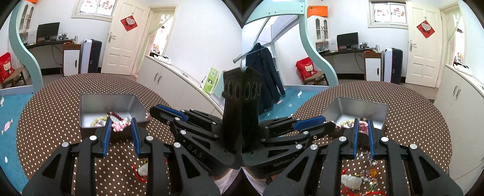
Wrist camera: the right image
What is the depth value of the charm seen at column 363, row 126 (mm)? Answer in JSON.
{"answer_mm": 142}

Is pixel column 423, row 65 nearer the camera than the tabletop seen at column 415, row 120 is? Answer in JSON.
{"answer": false}

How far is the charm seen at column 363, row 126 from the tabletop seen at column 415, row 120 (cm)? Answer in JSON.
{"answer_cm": 19.6}

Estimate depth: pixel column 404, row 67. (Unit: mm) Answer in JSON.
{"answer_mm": 1904}

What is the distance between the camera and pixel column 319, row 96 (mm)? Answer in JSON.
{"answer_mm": 399}

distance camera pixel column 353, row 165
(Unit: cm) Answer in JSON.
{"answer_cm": 16.2}

